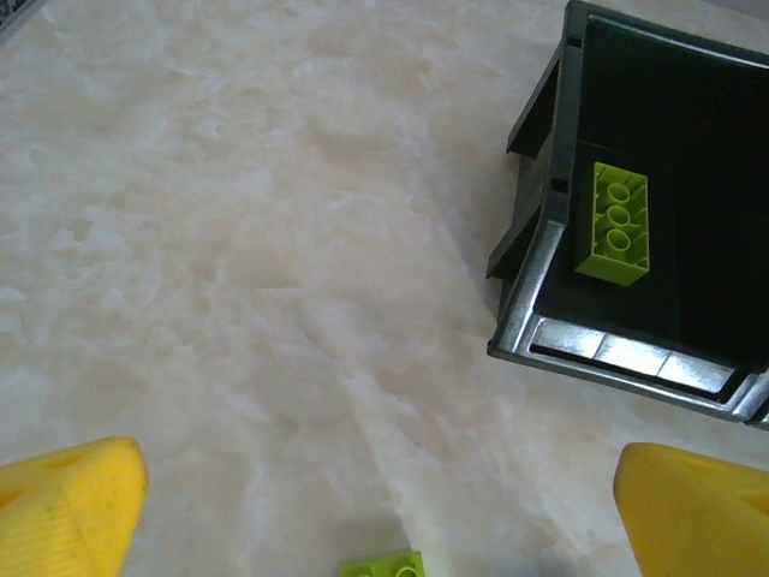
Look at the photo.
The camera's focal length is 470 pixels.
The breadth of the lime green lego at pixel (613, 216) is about 1.4 inches.
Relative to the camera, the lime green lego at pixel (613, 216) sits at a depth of 10.2 inches.
